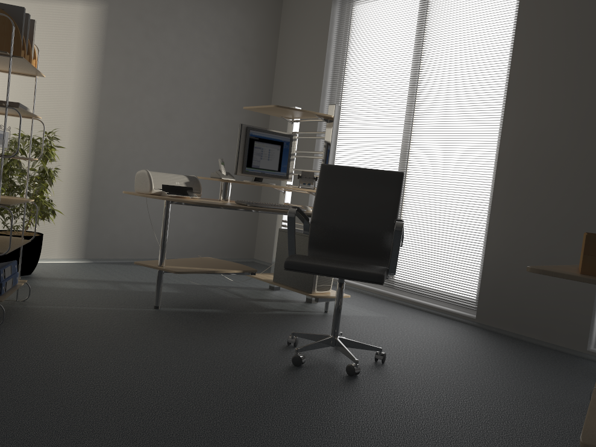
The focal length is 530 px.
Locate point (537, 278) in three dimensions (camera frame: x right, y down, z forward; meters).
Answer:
(1.69, 0.39, 3.77)

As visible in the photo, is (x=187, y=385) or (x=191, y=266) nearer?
(x=187, y=385)

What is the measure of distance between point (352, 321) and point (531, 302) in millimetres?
1283

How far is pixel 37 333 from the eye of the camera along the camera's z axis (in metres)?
2.71

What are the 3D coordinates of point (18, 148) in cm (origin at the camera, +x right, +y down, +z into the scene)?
(-141, -38, 268)

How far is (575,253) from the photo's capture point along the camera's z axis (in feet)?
11.8

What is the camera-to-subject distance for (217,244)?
5.80m

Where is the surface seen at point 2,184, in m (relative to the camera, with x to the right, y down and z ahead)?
(-2.13, -0.28, 3.85)

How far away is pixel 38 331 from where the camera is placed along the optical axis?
108 inches

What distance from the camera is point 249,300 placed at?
407 centimetres

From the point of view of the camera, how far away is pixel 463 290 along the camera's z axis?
4401 millimetres

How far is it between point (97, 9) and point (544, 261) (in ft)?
13.7

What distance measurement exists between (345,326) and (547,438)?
1612 mm

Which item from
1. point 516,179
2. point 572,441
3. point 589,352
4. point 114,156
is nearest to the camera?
point 572,441

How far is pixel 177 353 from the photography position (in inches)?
105

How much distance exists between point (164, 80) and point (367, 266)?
343 centimetres

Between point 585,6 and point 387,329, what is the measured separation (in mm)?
2564

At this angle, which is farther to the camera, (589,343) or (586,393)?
(589,343)

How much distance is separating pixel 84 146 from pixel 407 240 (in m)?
3.00

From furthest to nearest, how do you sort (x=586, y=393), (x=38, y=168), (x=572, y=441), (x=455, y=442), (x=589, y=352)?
(x=38, y=168)
(x=589, y=352)
(x=586, y=393)
(x=572, y=441)
(x=455, y=442)

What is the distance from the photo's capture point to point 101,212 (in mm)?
4904

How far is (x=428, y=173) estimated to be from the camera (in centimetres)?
469

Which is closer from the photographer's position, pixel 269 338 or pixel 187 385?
pixel 187 385
